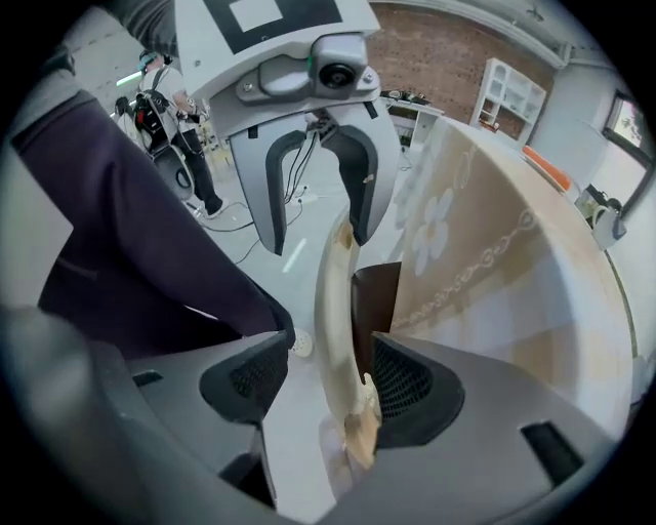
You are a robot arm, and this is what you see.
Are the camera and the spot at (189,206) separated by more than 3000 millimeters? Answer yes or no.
No.

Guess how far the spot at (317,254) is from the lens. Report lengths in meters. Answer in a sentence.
The spot at (317,254) lies at roughly 1.02 meters from the camera.

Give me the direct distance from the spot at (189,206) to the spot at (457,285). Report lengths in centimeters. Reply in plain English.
Straight-line distance, the spot at (189,206) to the spot at (457,285): 220 centimeters.

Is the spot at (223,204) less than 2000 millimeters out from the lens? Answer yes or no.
Yes.

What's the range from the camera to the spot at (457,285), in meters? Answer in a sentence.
The spot at (457,285) lies at roughly 0.15 meters from the camera.

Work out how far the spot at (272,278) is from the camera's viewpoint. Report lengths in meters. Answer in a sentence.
Along the camera's viewing axis, the spot at (272,278) is 0.93 meters out.

